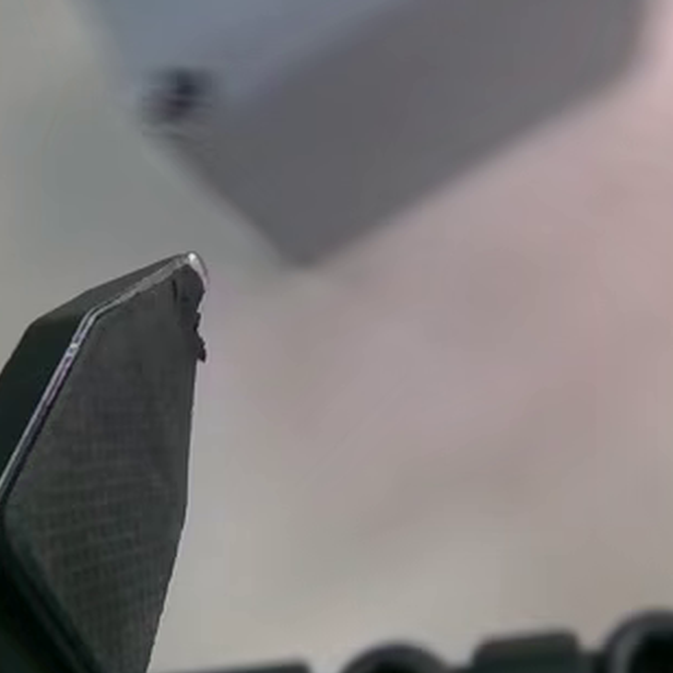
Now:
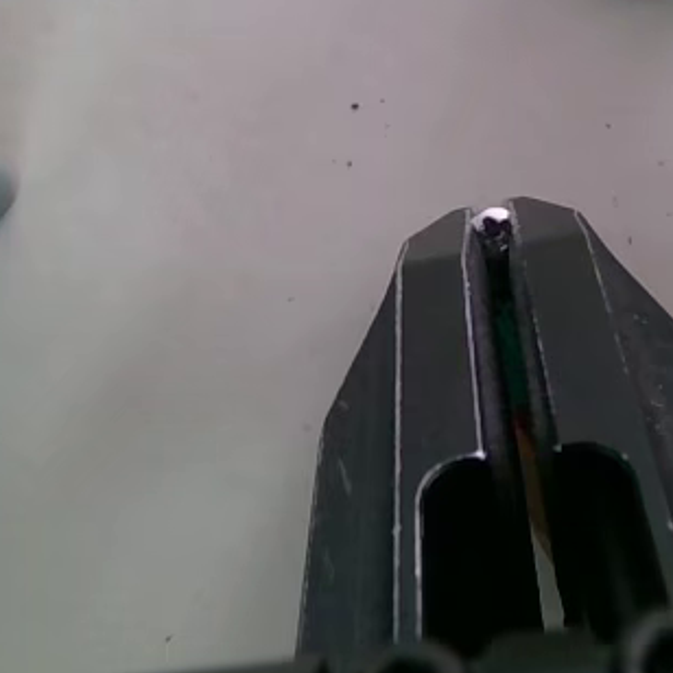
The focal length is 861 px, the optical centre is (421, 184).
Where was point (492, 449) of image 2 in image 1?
on the gripper
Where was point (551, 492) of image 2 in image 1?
on the gripper
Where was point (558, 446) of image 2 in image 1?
out of view
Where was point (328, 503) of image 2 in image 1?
on the gripper
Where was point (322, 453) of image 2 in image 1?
on the gripper
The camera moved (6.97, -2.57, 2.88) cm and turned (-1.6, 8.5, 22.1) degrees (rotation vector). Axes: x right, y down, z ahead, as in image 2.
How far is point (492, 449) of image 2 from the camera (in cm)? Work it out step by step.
Same point in image 1: it moves with the camera, so can't triangulate
Depth by eye ≈ 6.3 cm
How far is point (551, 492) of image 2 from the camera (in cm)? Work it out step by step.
Same point in image 1: it moves with the camera, so can't triangulate
Depth by eye ≈ 6.3 cm
